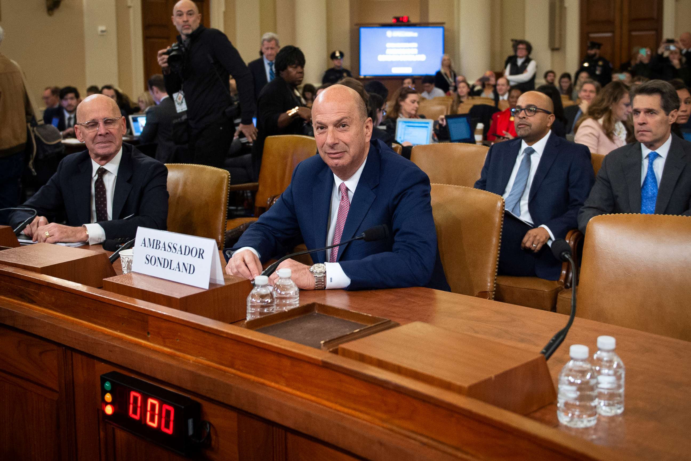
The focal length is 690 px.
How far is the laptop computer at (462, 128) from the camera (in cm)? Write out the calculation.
Opposite edges: (445, 116), (474, 142)
True size: about 34.0 cm
Size in the image = sqrt((474 - 445)^2 + (142 - 116)^2) = 39 px
Depth = focal length * true size / size in the image = 690 * 34.0 / 39 = 601.5 cm
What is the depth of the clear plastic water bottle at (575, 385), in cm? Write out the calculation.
Opposite edges: (578, 344), (576, 427)
True size: about 12.3 cm
Size in the image = sqrt((578 - 576)^2 + (427 - 344)^2) = 83 px
Depth = focal length * true size / size in the image = 690 * 12.3 / 83 = 102.3 cm
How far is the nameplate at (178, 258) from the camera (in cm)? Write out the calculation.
Opposite edges: (134, 251), (221, 266)
True size: about 19.5 cm
Size in the image = sqrt((221 - 134)^2 + (266 - 251)^2) = 88 px
Depth = focal length * true size / size in the image = 690 * 19.5 / 88 = 152.9 cm
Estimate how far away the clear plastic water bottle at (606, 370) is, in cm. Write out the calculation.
Opposite edges: (605, 335), (614, 415)
True size: about 12.4 cm
Size in the image = sqrt((614 - 605)^2 + (415 - 335)^2) = 81 px
Depth = focal length * true size / size in the image = 690 * 12.4 / 81 = 105.6 cm
